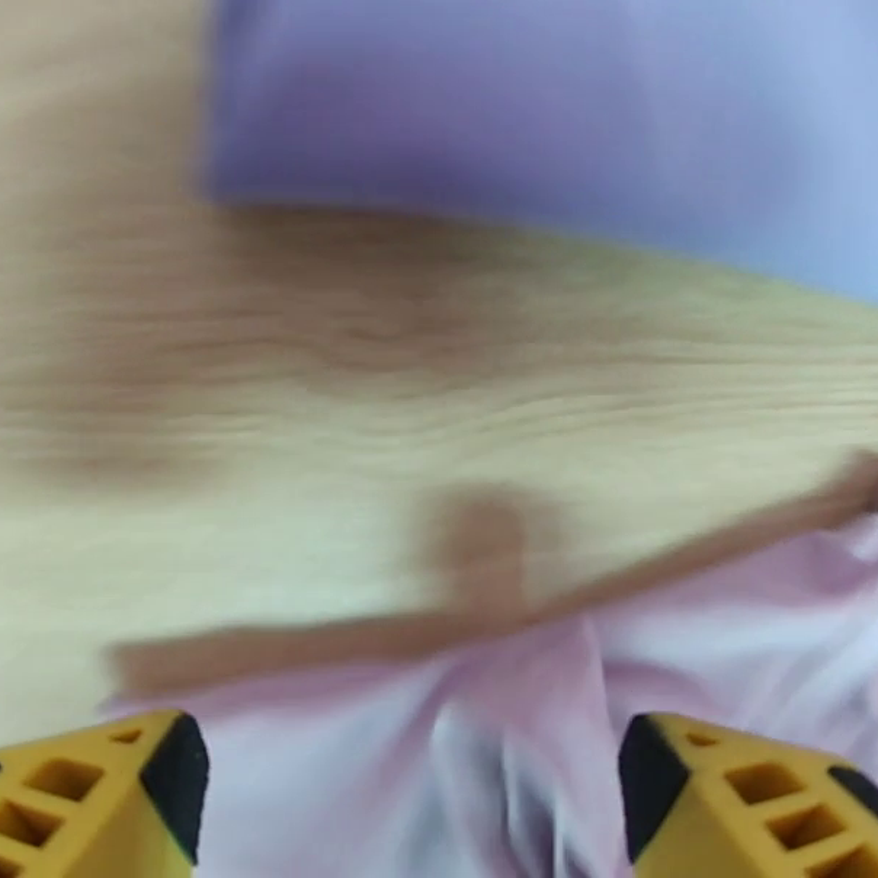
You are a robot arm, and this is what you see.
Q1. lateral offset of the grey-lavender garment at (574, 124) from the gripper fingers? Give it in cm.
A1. Right: 2.9cm

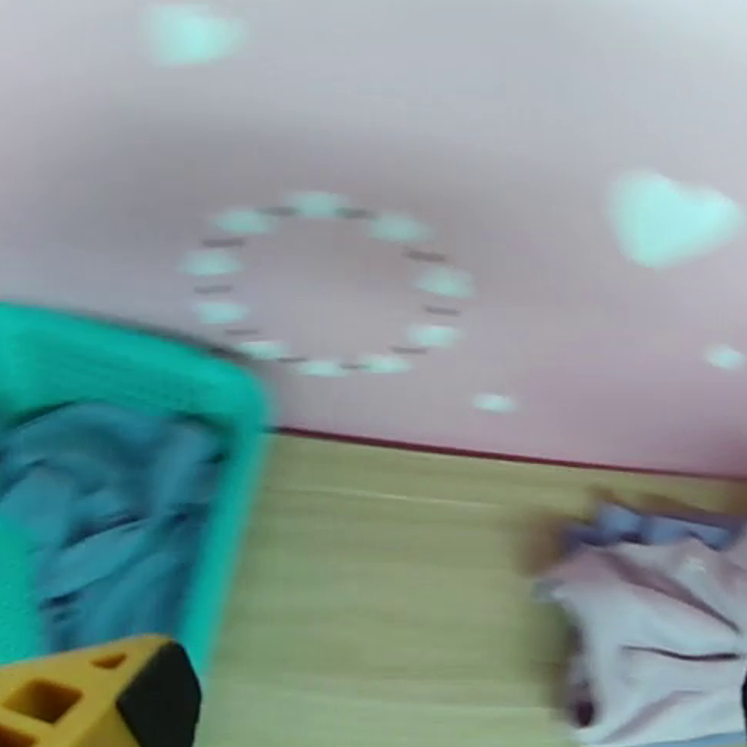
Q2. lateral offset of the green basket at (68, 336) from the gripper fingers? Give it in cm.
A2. Left: 27.9cm

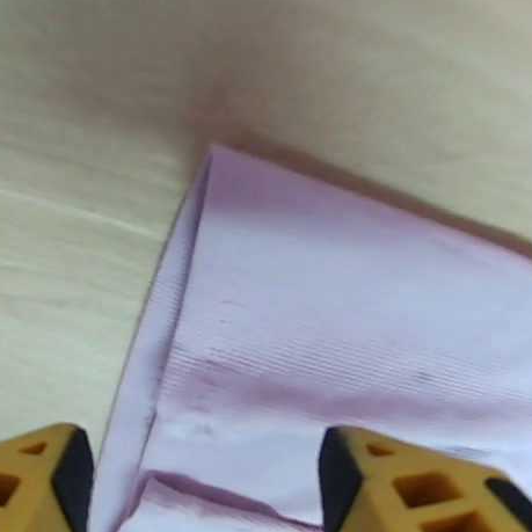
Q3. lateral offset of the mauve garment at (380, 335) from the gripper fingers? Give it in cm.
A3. Right: 6.2cm

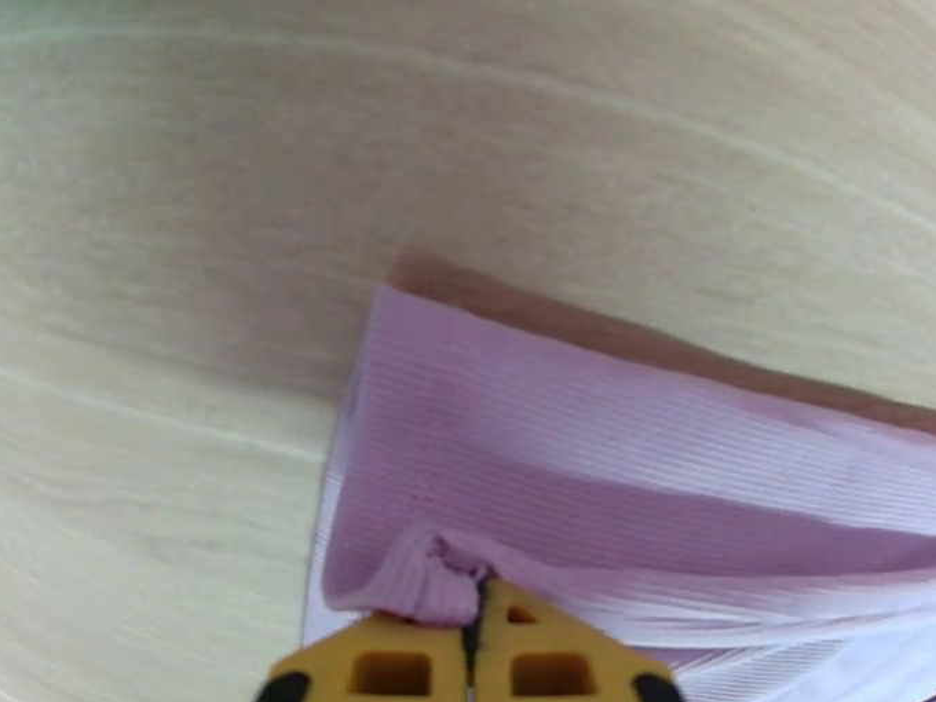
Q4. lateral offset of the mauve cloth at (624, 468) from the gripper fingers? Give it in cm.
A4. Right: 3.3cm

